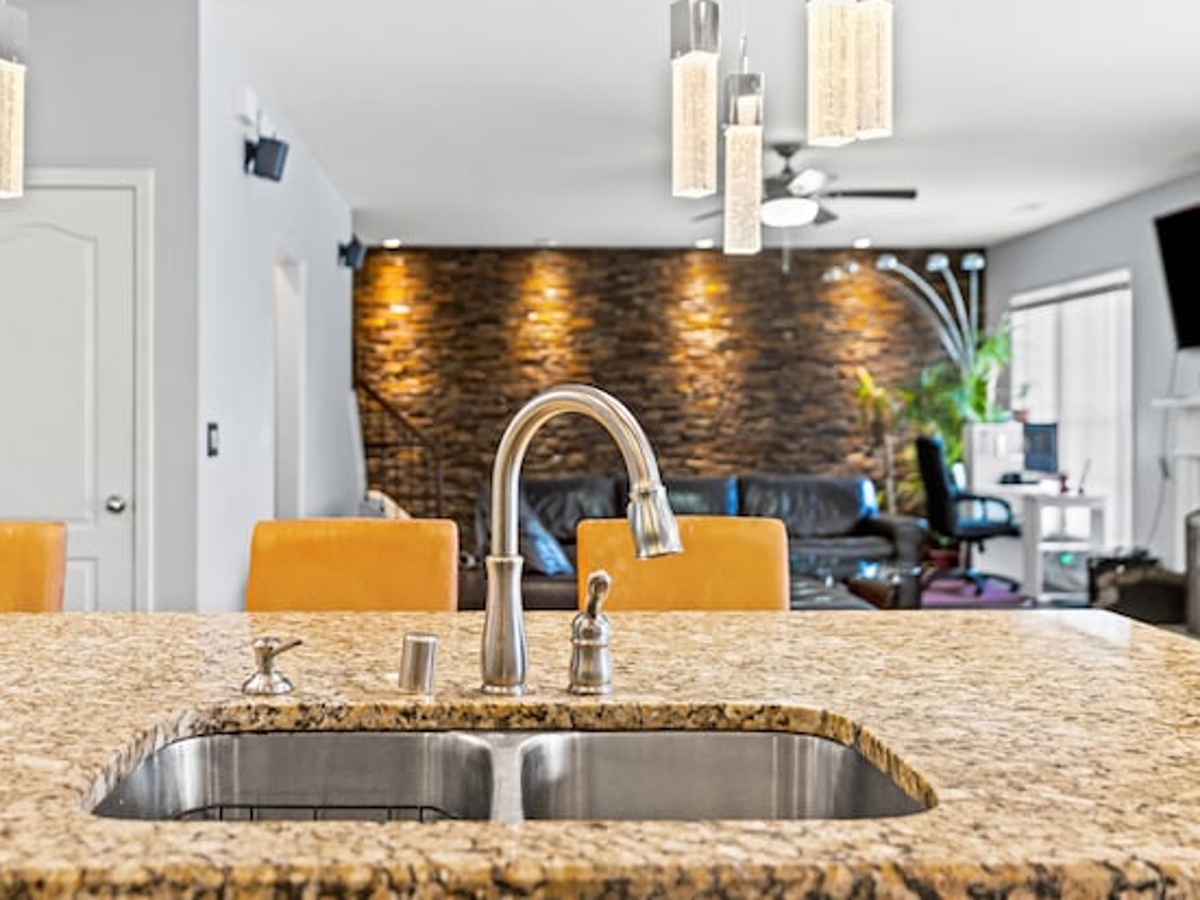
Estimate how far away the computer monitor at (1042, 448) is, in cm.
833.6
